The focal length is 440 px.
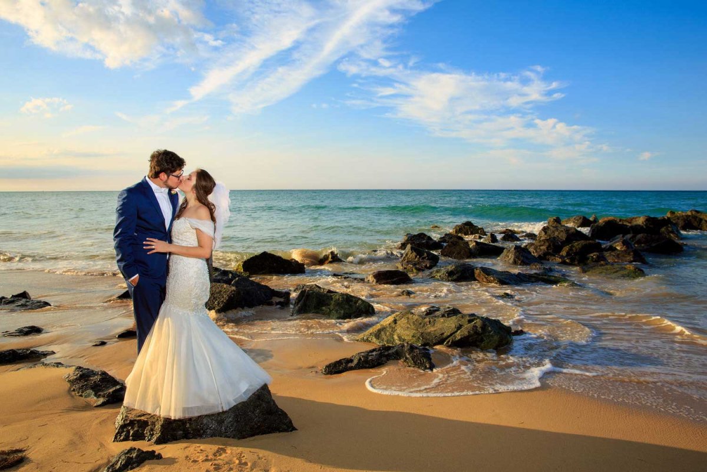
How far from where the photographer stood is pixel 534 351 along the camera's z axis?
661 cm

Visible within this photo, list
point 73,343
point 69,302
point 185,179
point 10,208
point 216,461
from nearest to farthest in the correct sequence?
point 216,461 < point 185,179 < point 73,343 < point 69,302 < point 10,208

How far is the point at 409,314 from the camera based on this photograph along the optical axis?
23.8 feet

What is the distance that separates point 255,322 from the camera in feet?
27.7

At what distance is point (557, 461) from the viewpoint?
3666 mm

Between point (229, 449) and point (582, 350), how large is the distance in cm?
548

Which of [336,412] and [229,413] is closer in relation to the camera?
[229,413]

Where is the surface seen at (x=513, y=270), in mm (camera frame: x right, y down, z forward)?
(5324, 1147, 14750)

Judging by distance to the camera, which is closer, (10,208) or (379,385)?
(379,385)

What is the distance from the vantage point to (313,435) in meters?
3.94

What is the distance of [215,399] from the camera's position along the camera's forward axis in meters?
3.68

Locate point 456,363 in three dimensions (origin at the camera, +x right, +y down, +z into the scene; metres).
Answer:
(1.41, 1.73, 6.04)

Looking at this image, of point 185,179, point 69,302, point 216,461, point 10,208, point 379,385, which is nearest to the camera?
point 216,461

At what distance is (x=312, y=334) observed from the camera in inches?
297

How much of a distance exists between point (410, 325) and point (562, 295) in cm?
592

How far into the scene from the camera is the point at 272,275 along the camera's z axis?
14.1 meters

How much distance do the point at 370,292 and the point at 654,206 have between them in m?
63.2

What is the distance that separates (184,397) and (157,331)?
1.98 feet

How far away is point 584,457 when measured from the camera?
148 inches

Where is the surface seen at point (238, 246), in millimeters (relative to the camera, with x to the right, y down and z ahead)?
(-5730, 542, 22047)

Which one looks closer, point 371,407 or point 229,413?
point 229,413

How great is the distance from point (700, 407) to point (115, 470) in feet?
18.9

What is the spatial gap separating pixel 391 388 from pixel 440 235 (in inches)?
947
